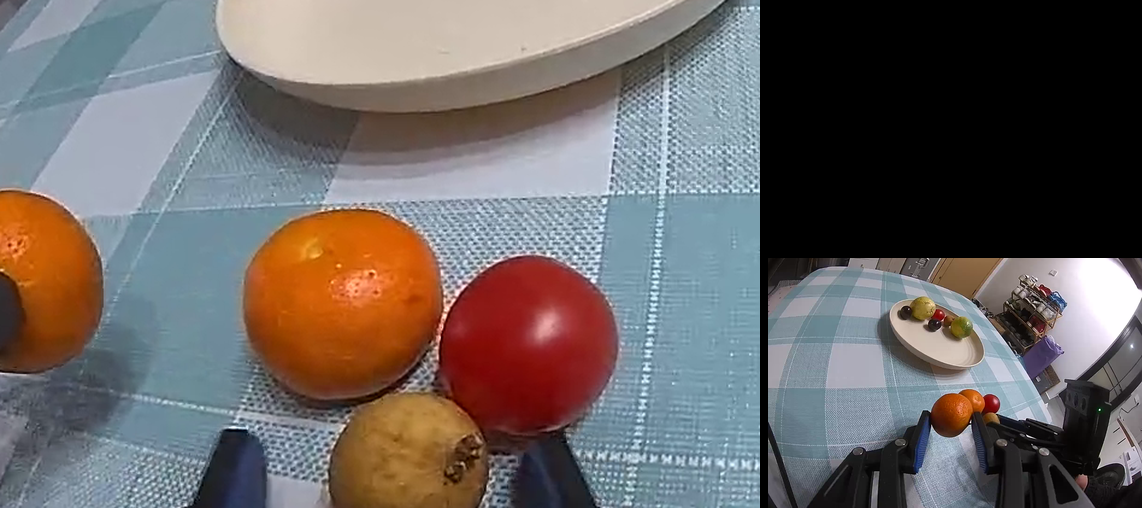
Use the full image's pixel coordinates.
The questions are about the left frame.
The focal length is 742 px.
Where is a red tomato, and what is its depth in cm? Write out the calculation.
Location: (526, 345)
Opposite edges: (462, 409), (595, 284)
Span in pixels = √((595 − 462)² + (409 − 284)²) = 183 px
True span ≈ 3.1 cm
Distance from the camera = focal length × true span ÷ span in pixels = 742 × 3.1 ÷ 183 = 12.6 cm
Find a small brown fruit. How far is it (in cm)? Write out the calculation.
Location: (406, 498)
Opposite edges: (326, 483), (488, 483)
Span in pixels = 488 − 326 = 162 px
True span ≈ 2.7 cm
Distance from the camera = focal length × true span ÷ span in pixels = 742 × 2.7 ÷ 162 = 12.4 cm
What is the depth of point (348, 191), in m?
0.199
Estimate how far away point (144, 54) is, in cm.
31.6
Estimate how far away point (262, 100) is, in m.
0.246
